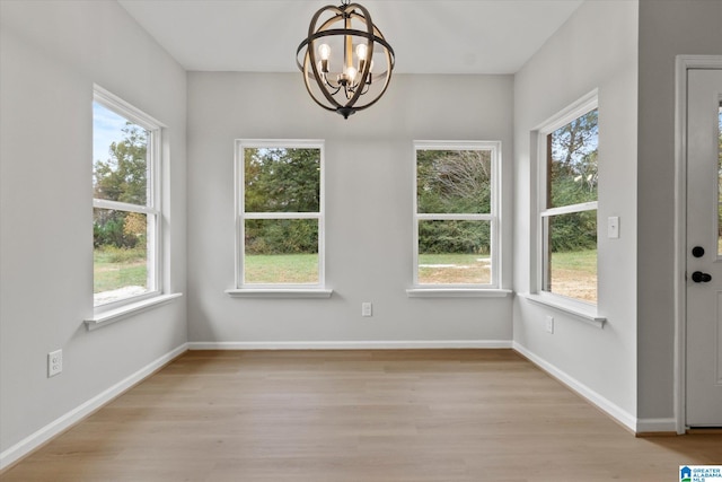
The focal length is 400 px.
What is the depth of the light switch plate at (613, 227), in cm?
247.9
